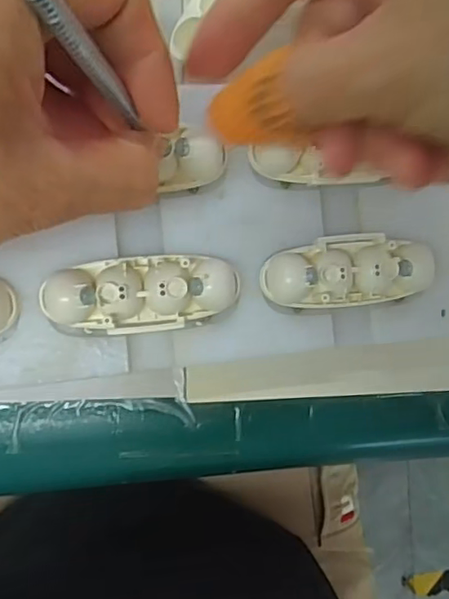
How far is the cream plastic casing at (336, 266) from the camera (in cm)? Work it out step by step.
Opposite edges: (259, 278), (434, 263)
True size ≈ 6.4 cm
Size in pixels = √((434 - 259)² + (278 - 263)²) = 176 px
Focal length ≈ 590 px
Distance = focal length × true size / size in pixels = 590 × 6.4 / 176 = 21.5 cm
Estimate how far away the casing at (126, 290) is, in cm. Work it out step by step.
Opposite edges: (39, 304), (240, 283)
True size ≈ 6.8 cm
Size in pixels = √((240 - 39)² + (304 - 283)²) = 202 px
Distance = focal length × true size / size in pixels = 590 × 6.8 / 202 = 19.9 cm
